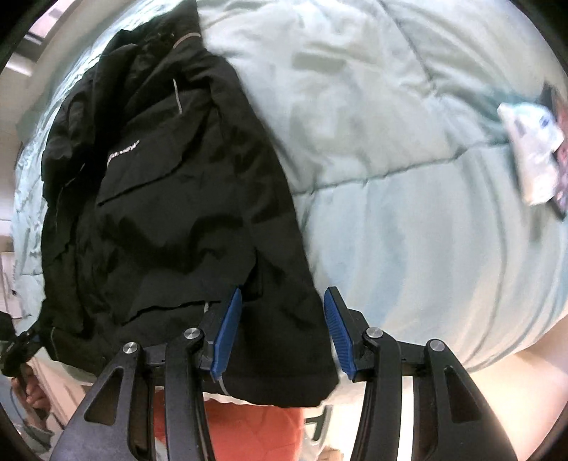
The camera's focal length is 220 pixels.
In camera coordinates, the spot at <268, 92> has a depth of 18.0 cm.
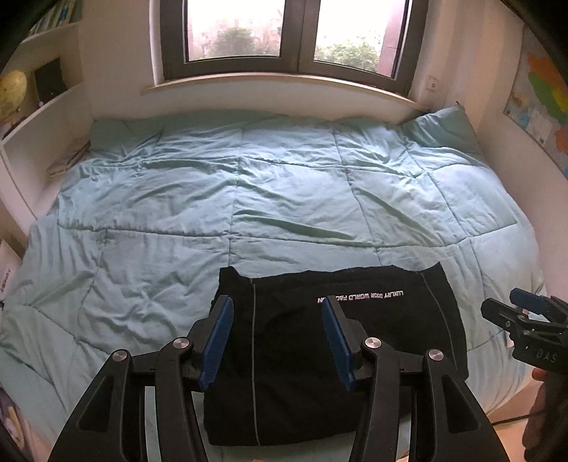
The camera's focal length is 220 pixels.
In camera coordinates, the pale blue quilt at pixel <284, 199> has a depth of 60.3 cm.
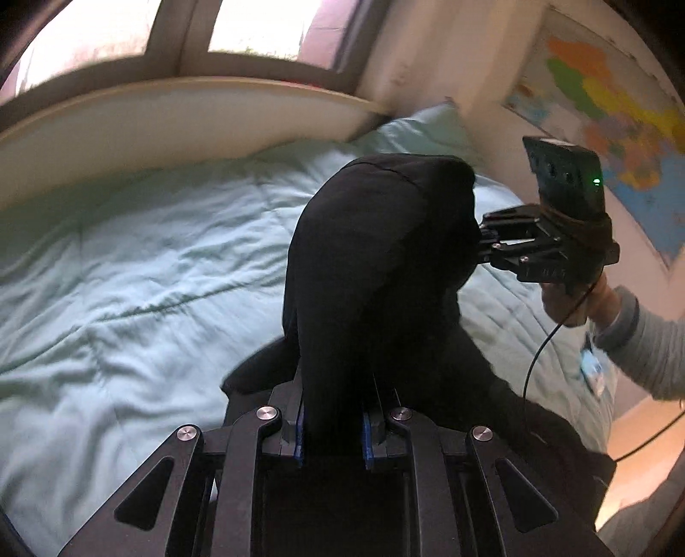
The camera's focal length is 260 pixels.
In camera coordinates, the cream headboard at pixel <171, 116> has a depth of 34.9 cm.
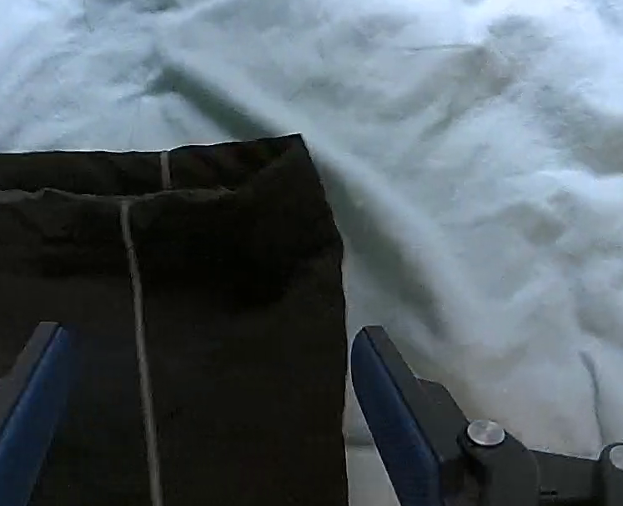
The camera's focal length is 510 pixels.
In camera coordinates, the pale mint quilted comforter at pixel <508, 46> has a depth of 26.1 cm.
